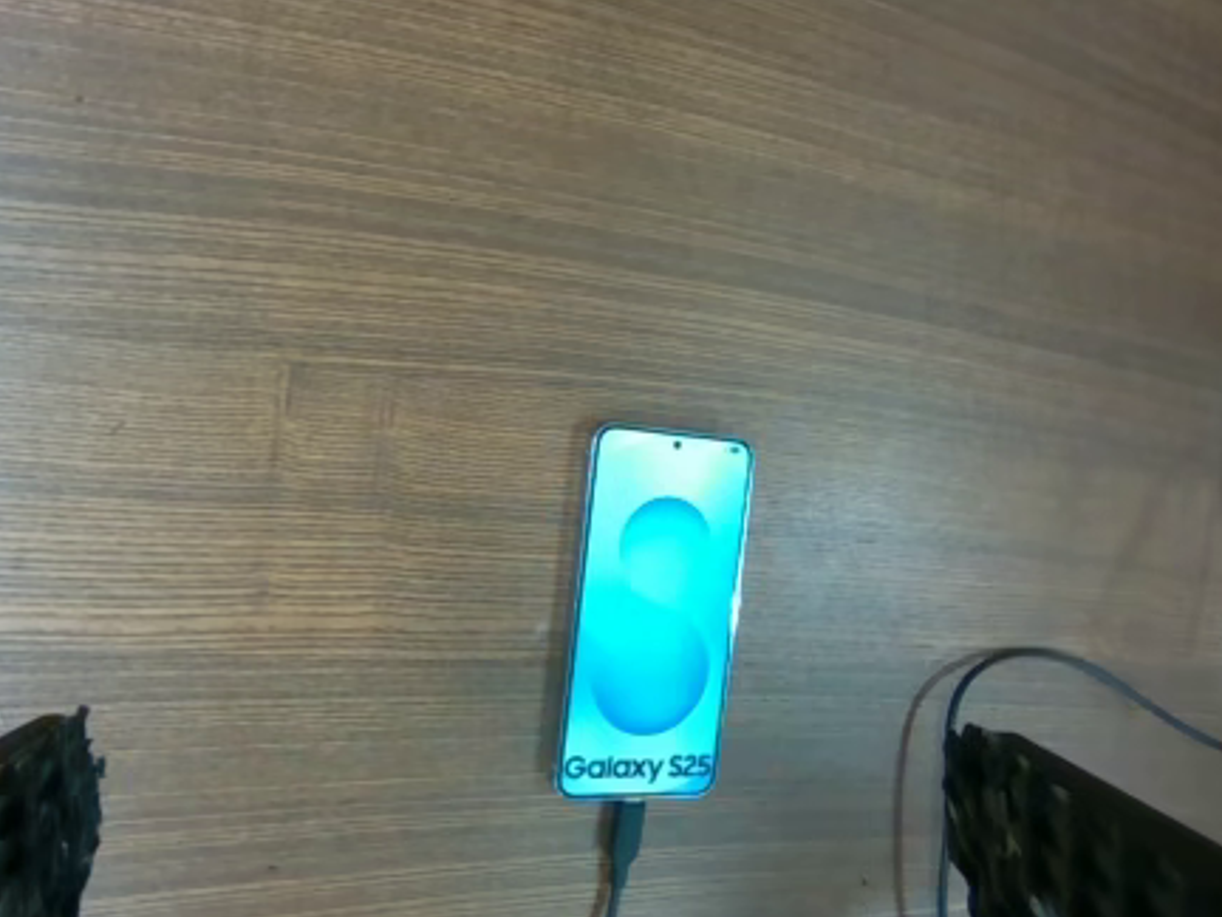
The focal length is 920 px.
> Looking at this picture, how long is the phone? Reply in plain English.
It measures roughly 144 mm.
